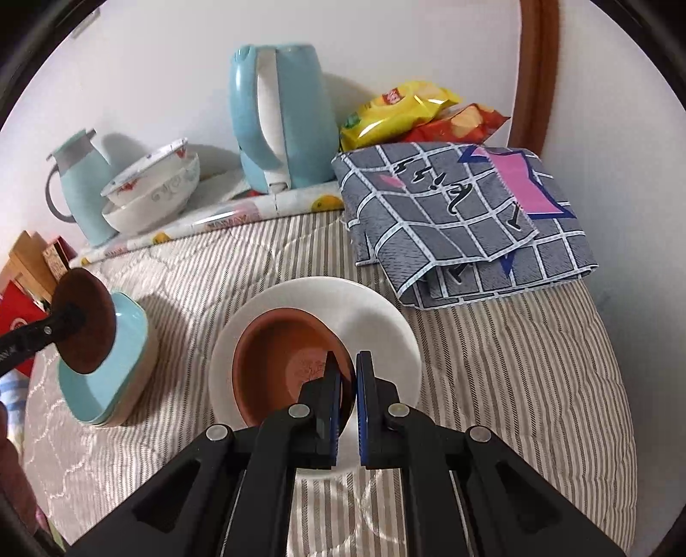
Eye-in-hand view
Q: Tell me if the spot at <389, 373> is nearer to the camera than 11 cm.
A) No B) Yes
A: A
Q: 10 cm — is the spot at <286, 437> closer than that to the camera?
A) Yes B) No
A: A
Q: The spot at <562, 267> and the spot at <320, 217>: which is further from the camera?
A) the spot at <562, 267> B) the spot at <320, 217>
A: B
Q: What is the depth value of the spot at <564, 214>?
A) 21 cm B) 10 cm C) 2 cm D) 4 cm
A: A
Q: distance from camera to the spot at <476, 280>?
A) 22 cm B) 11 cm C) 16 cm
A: A
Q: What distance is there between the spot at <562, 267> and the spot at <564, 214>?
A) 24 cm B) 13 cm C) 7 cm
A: C
